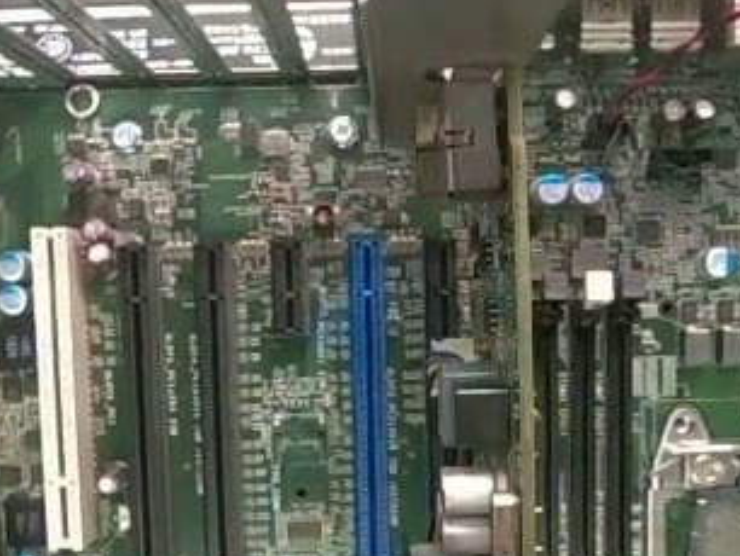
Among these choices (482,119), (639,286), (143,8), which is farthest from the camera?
(639,286)

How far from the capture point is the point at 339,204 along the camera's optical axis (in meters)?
0.262

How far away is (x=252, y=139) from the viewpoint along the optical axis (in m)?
0.262

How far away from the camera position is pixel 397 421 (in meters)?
0.259

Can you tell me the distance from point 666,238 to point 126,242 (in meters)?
0.147

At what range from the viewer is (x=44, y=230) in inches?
9.91

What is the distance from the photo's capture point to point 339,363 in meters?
0.262

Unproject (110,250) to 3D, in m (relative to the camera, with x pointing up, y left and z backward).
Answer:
(0.007, 0.068, -0.254)

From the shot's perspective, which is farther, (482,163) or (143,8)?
(143,8)

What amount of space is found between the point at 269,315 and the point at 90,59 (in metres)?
0.078

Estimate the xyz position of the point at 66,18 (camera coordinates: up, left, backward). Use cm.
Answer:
(5.3, 6.2, -20.4)

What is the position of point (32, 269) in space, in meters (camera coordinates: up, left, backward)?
(0.002, 0.091, -0.260)

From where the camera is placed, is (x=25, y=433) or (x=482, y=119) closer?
(x=482, y=119)

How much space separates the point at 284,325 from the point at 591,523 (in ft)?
0.330

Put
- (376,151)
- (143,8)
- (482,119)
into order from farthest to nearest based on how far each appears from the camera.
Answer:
(376,151)
(143,8)
(482,119)

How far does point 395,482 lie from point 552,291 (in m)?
0.068

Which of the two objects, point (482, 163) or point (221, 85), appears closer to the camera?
point (482, 163)

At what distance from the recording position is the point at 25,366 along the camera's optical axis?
261 mm

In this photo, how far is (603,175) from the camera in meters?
0.261

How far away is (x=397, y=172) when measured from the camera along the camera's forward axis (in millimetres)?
262

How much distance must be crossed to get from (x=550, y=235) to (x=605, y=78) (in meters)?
0.045

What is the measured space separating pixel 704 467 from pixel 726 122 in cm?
9.5

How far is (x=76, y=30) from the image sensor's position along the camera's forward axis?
21.3cm
